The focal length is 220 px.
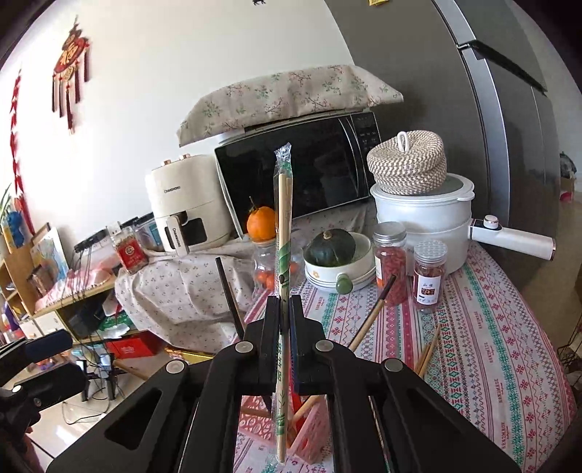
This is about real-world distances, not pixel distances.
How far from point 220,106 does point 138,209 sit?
2.091ft

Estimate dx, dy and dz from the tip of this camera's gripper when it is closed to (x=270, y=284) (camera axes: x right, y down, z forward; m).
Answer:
(-0.033, 0.055, 0.391)

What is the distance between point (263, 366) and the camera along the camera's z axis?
0.229ft

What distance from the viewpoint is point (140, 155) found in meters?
0.746

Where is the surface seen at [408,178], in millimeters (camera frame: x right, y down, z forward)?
(208, -112, 320)

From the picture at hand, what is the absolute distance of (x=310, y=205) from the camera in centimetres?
59.1

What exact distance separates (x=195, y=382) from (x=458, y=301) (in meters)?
0.435

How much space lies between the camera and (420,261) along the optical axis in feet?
0.974

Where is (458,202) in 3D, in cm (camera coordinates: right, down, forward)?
(30.3, -7.6, 29.5)

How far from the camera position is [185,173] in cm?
56.7

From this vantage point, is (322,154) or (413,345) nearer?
(413,345)

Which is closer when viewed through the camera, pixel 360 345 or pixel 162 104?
pixel 360 345

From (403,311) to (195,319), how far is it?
59.6 cm

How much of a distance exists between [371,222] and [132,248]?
78.9 cm

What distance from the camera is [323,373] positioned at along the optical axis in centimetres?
6.9

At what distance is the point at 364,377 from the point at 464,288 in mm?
420

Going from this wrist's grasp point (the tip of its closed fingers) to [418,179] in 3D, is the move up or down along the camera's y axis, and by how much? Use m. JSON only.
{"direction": "up", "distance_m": 0.147}

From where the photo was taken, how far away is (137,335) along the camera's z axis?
77.0 cm

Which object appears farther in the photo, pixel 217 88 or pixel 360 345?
pixel 217 88

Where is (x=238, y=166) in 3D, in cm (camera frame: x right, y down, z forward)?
(-11.4, -19.7, 52.1)

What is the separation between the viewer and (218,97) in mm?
435

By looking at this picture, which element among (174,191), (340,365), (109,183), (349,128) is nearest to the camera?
(340,365)

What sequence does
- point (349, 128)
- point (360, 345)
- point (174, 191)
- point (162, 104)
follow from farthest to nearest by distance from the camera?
1. point (162, 104)
2. point (174, 191)
3. point (349, 128)
4. point (360, 345)

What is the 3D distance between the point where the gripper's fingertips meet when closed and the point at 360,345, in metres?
0.257

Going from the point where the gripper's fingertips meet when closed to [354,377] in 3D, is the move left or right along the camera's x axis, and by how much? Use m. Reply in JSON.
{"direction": "right", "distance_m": 0.021}

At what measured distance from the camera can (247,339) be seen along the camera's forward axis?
3.41 inches

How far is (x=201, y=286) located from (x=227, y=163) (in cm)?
35.2
